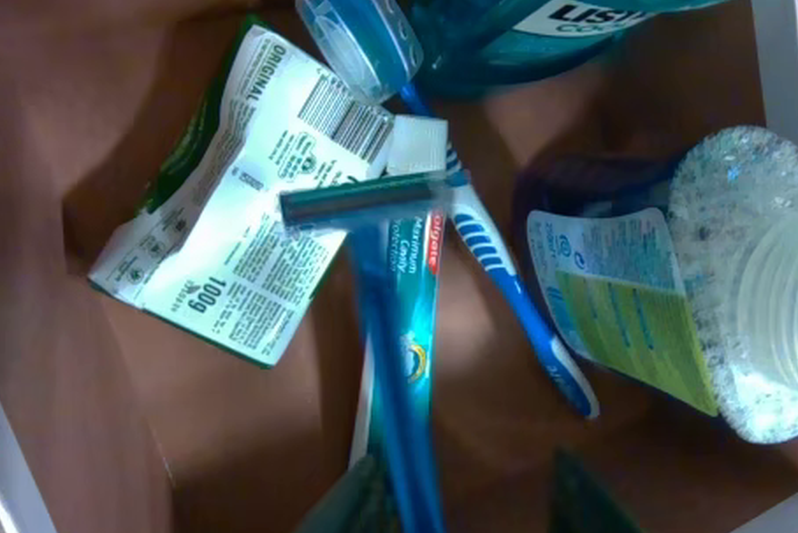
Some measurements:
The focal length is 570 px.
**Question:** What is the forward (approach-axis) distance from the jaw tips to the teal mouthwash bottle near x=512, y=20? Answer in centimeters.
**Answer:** 8.2 centimeters

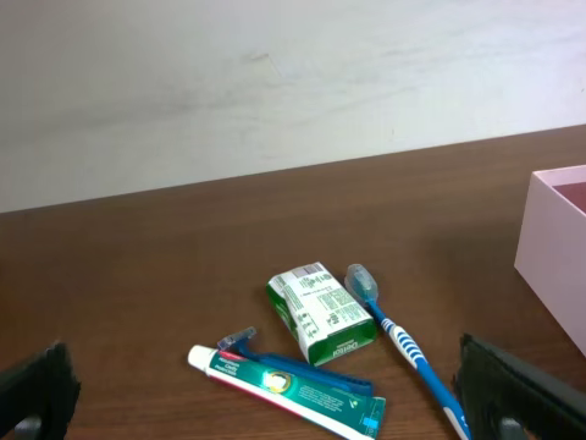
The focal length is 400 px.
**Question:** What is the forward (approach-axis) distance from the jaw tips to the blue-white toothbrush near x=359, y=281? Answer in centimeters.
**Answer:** 21.4 centimeters

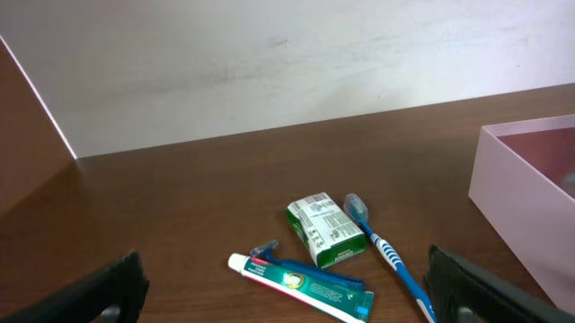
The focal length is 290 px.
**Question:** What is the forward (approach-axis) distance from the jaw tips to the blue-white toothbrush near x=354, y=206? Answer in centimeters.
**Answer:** 21.4 centimeters

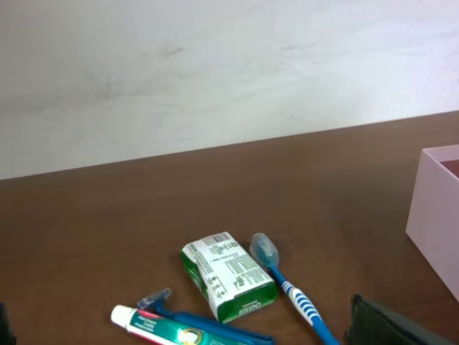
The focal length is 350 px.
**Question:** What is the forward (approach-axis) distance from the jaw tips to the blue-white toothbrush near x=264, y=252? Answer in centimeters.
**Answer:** 20.9 centimeters

